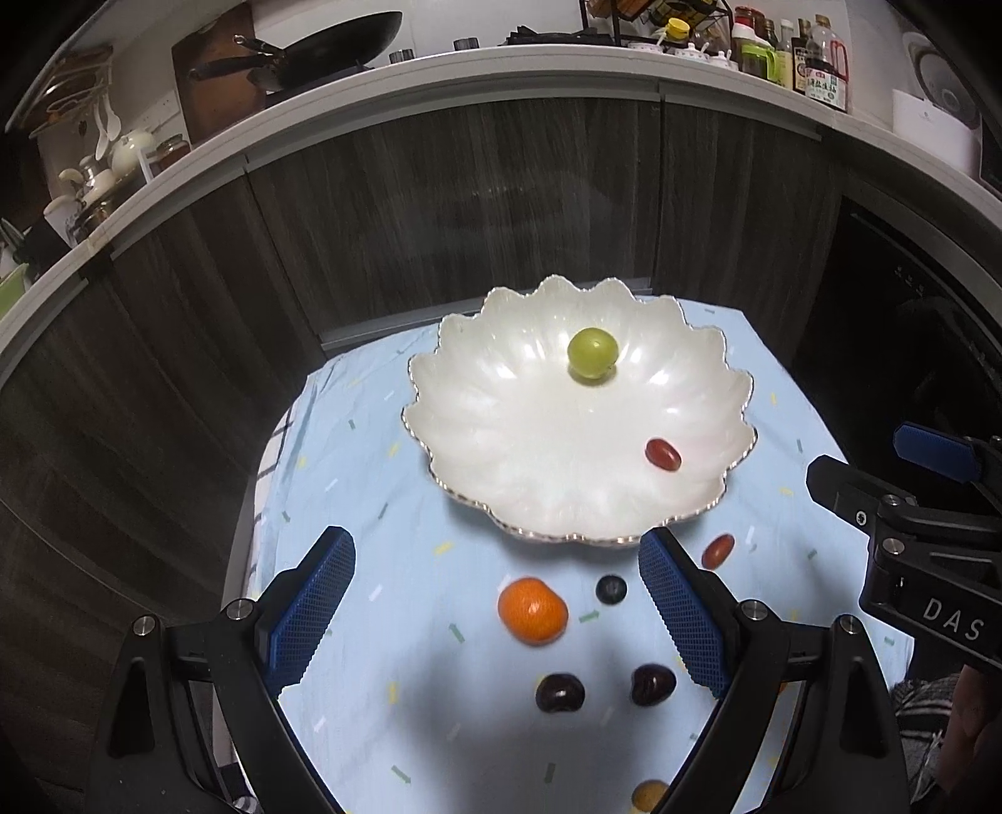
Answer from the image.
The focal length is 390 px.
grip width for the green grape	47 millimetres.
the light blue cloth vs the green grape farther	The green grape.
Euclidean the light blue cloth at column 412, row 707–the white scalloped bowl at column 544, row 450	227 millimetres.
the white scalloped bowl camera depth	323 millimetres.
